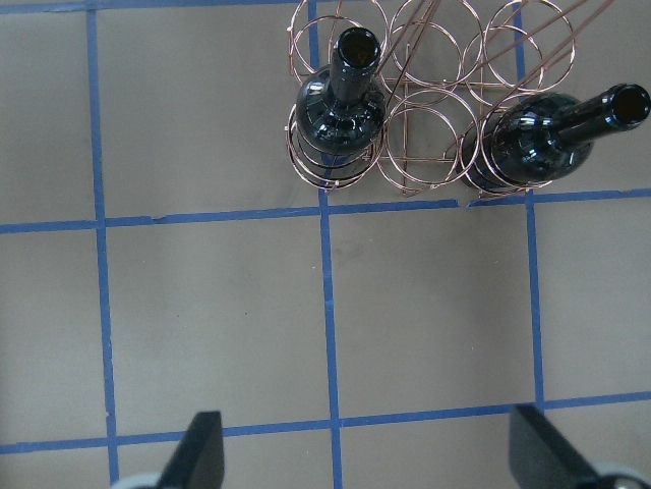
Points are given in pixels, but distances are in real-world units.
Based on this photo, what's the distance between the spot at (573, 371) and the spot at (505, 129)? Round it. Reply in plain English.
Straight-line distance, the spot at (573, 371) to the spot at (505, 129): 12 inches.
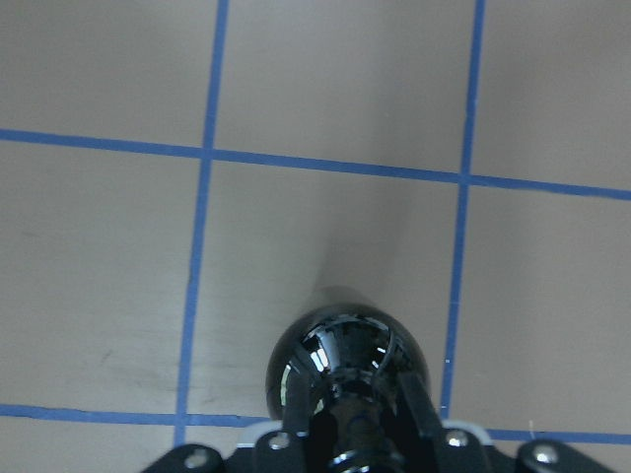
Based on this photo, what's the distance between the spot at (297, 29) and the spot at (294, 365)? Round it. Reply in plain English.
Straight-line distance, the spot at (297, 29) to the spot at (294, 365): 13 inches.
